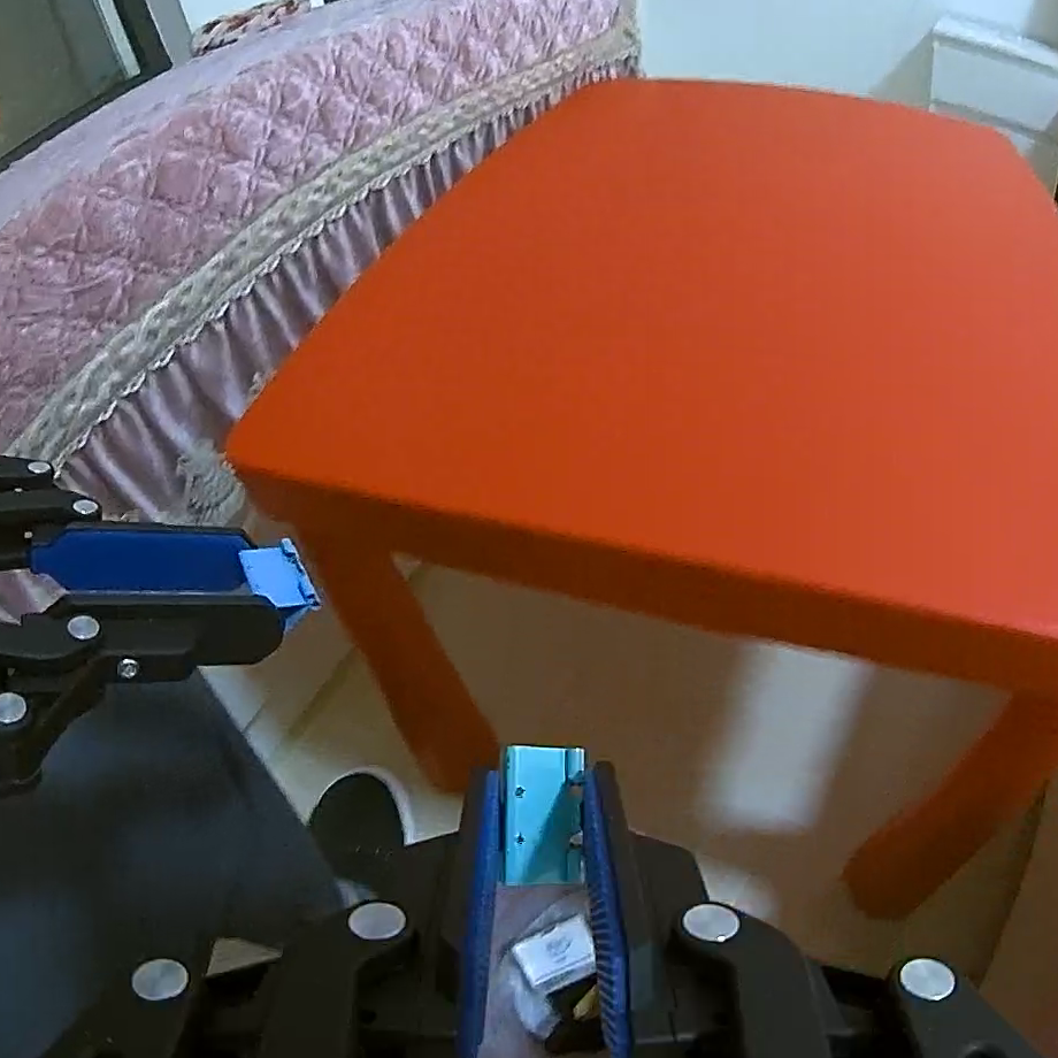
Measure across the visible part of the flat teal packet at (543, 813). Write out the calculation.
Real size ≈ 2.5 cm
Edge pixels: (543, 746), (543, 884)
Size in the image = 884 - 746 = 138 px
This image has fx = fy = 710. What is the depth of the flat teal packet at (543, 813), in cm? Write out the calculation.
Depth = focal length × real size / size in the image = 710 × 2.5 / 138 = 12.9 cm
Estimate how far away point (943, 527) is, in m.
0.263
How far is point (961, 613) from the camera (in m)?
0.241
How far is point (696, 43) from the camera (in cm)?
159.5
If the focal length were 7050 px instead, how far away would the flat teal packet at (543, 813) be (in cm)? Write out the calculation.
Depth = focal length × real size / size in the image = 7050 × 2.5 / 138 = 127.7 cm
